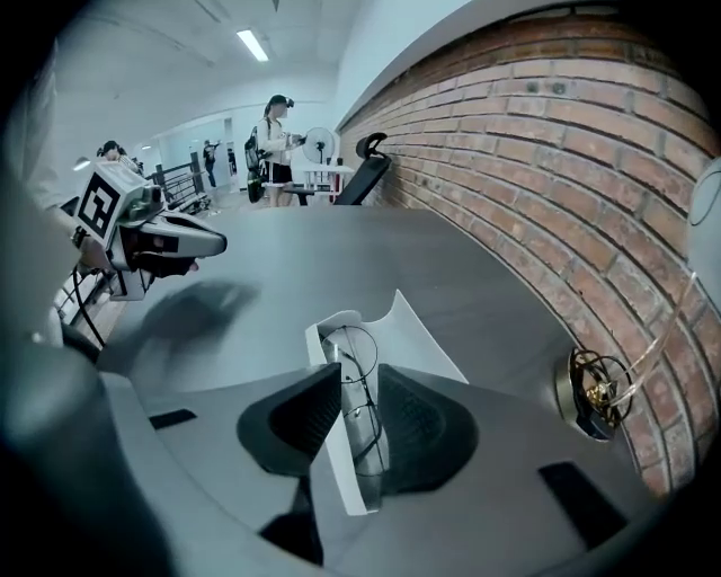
From this vantage point, how far off is point column 452, row 264 (cm)? Roughly is fine. Number only.
31
Which is the more faraway one, point column 294, row 207 or point column 421, row 349?
point column 294, row 207
Please report the distance between the lens and point column 326, row 177. Answer in cm. Roughly is fine. Number only.
153
How far does the camera sit from point column 310, row 265 (cm)? Roughly is fine. Number only.
26
So how far away from us is point column 468, row 264 in this picture (cm)? Roughly is fine. Number only.
32
